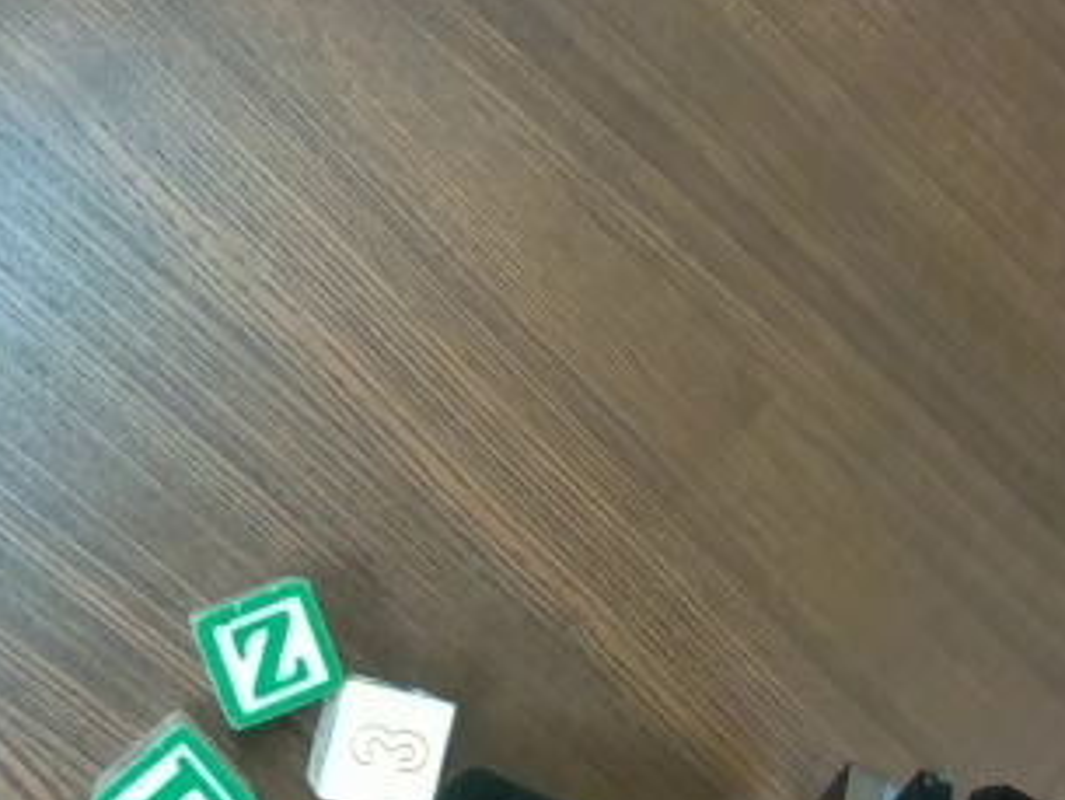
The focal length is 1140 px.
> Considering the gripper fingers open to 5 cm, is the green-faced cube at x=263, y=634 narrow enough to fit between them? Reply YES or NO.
YES
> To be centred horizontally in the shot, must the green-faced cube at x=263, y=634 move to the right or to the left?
right
